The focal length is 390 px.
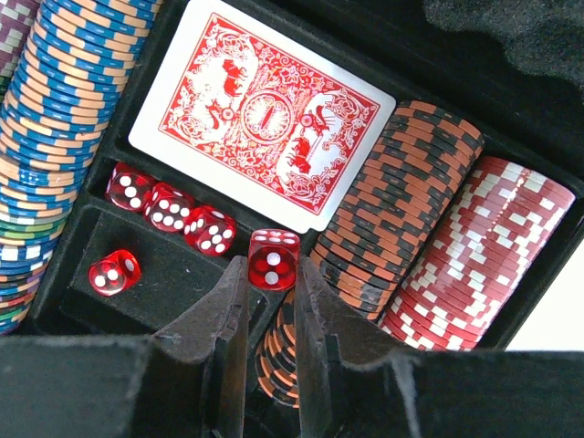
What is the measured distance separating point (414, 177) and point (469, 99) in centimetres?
3.8

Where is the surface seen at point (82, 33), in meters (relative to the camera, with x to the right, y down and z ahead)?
(-0.078, -0.069, 0.142)

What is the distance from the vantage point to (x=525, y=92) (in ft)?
0.496

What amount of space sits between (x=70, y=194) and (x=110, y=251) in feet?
0.131

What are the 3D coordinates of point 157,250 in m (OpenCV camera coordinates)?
(-0.068, 0.016, 0.197)

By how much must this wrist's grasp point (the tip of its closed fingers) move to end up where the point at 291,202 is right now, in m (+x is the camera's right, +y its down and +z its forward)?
(0.007, -0.024, 0.020)

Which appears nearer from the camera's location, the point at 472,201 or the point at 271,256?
the point at 271,256

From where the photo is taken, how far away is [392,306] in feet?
0.590

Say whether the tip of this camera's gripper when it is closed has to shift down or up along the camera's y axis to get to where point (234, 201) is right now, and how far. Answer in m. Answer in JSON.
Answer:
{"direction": "up", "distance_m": 0.025}

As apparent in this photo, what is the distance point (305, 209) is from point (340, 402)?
121 mm

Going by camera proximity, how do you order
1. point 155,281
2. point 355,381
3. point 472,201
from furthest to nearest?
point 155,281
point 472,201
point 355,381

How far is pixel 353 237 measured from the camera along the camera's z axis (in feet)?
0.520

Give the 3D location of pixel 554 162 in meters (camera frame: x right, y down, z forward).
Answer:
(0.106, -0.023, 0.161)

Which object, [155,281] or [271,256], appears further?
[155,281]

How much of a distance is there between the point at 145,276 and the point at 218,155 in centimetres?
7.9

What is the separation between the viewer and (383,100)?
161 mm

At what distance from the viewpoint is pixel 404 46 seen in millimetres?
148

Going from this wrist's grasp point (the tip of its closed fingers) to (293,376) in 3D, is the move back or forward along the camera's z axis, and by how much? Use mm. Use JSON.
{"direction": "forward", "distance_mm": 25}

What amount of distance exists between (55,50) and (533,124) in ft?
0.604

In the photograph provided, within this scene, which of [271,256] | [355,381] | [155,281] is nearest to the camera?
[355,381]

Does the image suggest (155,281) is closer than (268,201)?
No

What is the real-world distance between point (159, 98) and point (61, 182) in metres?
0.054

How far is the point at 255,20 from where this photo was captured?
15.5 cm

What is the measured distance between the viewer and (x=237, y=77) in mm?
159

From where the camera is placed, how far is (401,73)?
6.05 inches

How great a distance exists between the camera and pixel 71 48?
14.3 cm

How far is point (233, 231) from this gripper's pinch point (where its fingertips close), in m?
0.037
